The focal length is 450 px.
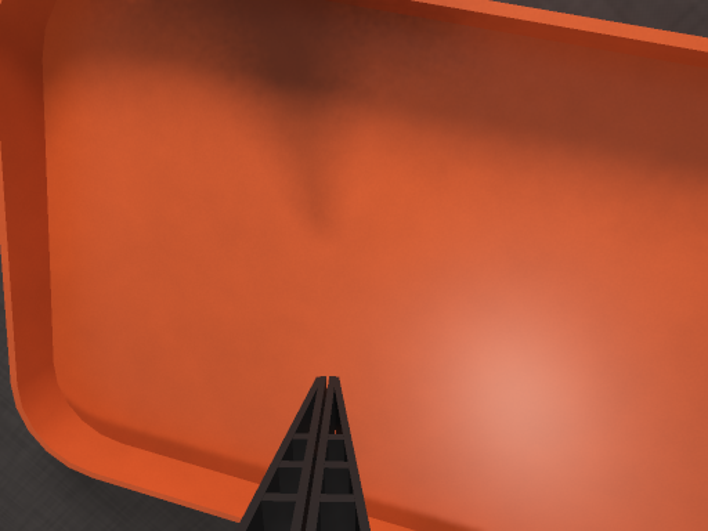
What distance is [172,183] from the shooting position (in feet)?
0.539

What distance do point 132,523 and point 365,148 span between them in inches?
8.63

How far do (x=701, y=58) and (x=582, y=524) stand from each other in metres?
0.168

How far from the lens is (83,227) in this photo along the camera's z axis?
17.6 centimetres

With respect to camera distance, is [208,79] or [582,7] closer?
[582,7]

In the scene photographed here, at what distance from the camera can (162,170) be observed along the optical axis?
0.163 metres

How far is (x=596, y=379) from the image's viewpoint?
0.159m

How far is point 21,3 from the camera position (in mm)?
142

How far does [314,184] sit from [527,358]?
0.098 m

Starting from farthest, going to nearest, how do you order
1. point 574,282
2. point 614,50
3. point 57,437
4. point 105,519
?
point 105,519 → point 57,437 → point 574,282 → point 614,50

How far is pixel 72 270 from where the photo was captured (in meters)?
0.183

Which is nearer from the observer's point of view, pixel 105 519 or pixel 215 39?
pixel 215 39

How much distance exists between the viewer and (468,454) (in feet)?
0.581

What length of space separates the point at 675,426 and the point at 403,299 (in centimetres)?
10.6

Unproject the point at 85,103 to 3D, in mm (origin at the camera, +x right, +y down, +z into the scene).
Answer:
(-96, -58, 161)

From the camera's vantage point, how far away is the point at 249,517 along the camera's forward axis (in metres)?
0.073

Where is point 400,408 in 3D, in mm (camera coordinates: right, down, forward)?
(18, 56, 176)

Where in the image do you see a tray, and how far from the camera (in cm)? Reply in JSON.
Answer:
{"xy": [362, 252], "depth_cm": 16.0}
